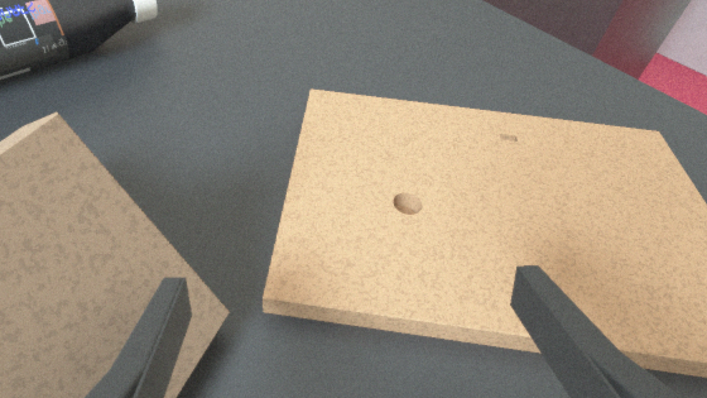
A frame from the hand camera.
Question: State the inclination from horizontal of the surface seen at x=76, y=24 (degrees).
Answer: 81

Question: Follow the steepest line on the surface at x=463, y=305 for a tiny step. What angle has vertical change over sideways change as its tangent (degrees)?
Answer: 0

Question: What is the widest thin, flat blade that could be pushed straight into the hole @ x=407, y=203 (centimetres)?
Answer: 1.2

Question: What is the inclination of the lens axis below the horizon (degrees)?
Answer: 48

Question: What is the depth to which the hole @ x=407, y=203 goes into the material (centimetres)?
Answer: 0.9

